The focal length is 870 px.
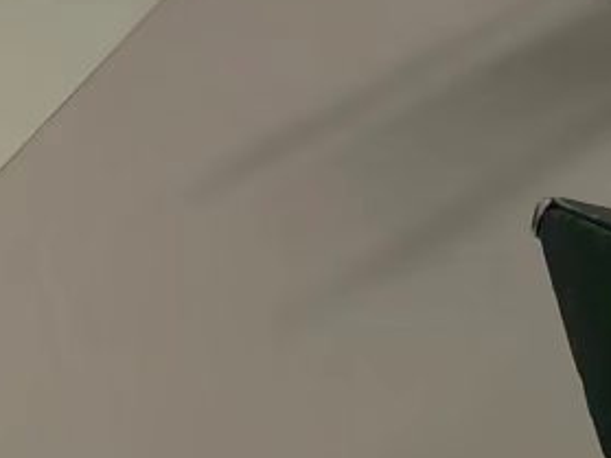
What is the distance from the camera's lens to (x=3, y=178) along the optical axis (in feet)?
1.322

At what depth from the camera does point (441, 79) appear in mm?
419

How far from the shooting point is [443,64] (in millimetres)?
430

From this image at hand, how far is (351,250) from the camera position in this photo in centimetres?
31.8

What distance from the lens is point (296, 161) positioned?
0.373 m

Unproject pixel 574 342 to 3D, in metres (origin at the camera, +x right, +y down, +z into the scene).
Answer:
(0.030, 0.013, 0.106)

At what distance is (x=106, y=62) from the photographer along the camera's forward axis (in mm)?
486

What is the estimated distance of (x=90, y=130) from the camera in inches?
16.79

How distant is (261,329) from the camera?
0.952 feet

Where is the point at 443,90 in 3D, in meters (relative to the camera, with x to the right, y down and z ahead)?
(0.062, -0.064, 0.410)

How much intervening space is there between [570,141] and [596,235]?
0.916 feet

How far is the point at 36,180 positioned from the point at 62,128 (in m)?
0.047

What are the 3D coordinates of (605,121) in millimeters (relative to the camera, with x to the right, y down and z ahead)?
(122, -45, 375)

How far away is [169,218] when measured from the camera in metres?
0.351
